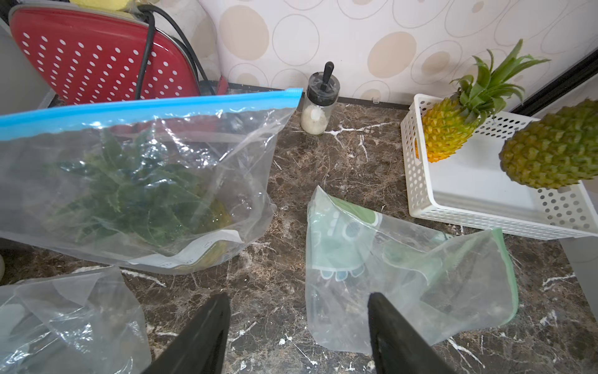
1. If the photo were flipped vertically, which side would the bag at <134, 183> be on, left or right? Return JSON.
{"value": "left"}
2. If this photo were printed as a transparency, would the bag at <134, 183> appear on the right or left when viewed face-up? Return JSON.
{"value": "left"}
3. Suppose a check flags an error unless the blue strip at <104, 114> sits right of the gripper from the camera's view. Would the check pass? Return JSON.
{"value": "no"}
